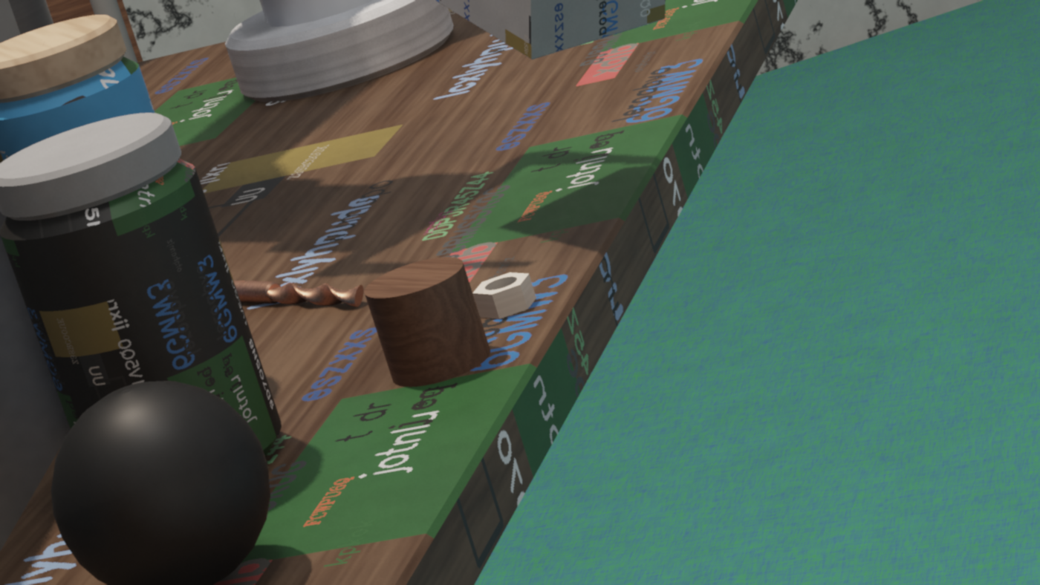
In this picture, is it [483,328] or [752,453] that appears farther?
[752,453]

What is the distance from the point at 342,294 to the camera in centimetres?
111.0

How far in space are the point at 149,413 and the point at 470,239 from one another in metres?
0.329

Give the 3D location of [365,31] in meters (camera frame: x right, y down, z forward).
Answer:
(-0.082, -0.138, 1.488)

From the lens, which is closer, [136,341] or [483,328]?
[136,341]

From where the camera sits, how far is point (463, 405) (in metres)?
0.963

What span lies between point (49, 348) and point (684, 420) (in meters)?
2.345

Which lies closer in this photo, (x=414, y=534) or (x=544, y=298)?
(x=414, y=534)

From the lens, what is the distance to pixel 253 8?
14.703 feet

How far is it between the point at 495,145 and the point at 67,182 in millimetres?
396

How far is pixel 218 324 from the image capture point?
37.24 inches

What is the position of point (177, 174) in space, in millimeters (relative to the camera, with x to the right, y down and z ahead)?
(-114, -40, 941)

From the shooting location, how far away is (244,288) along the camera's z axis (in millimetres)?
1154

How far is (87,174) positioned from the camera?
0.917 meters

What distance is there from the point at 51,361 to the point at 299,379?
12.1 centimetres

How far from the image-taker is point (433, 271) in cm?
100.1

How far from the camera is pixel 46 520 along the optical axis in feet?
3.199

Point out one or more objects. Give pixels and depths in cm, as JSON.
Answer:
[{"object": "nut", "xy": [504, 295], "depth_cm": 104.0}, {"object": "cylinder", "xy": [427, 321], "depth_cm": 98.7}]
